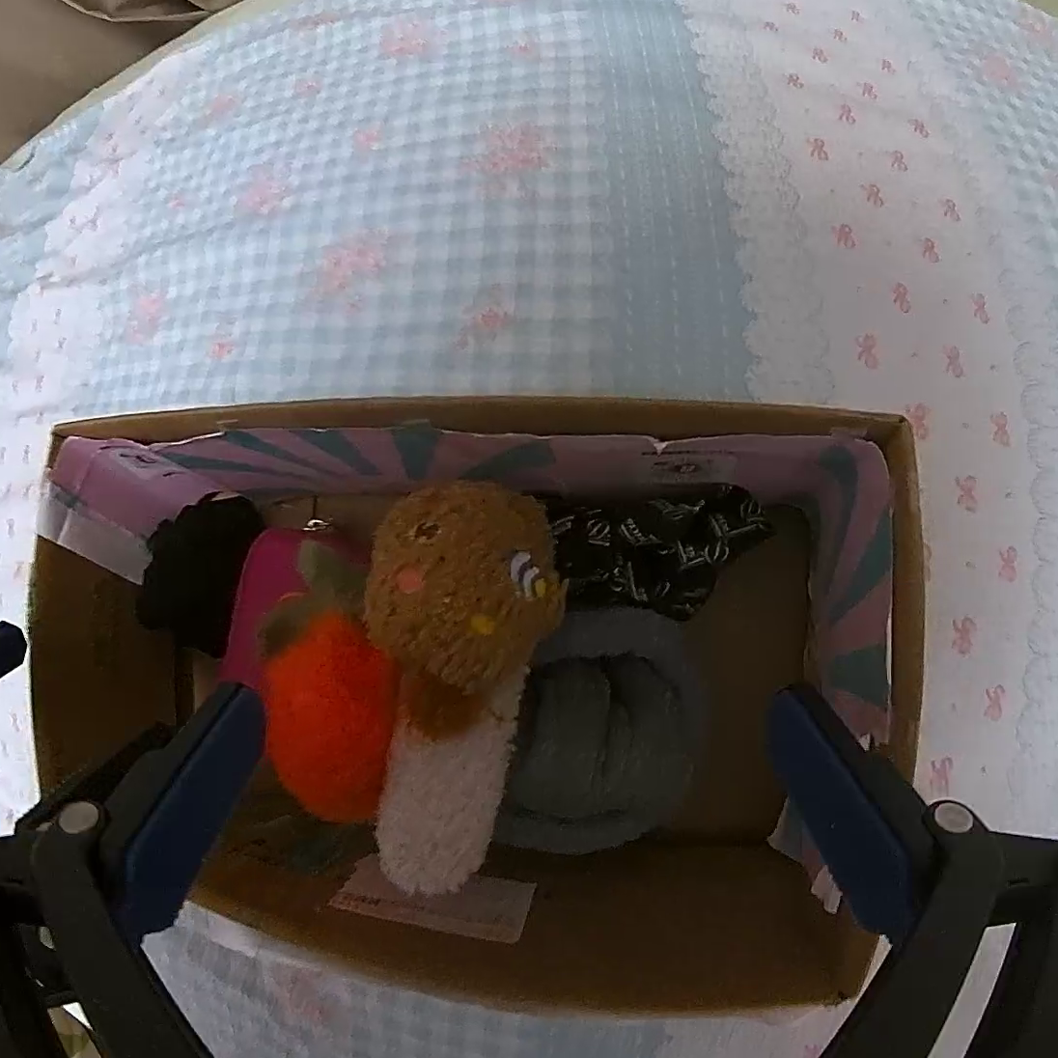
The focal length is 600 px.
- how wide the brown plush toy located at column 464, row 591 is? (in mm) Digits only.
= 57
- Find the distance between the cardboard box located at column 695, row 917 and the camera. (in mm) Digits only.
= 158
